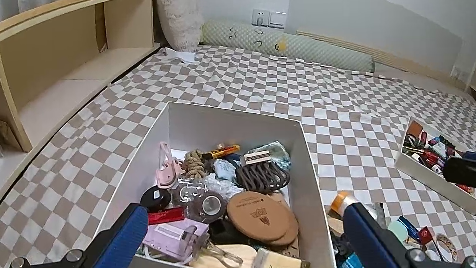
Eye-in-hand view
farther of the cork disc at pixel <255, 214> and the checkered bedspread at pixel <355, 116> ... the checkered bedspread
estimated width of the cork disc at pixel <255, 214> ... 9.6 cm
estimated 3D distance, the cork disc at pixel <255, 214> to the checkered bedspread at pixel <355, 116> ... 51.3 cm
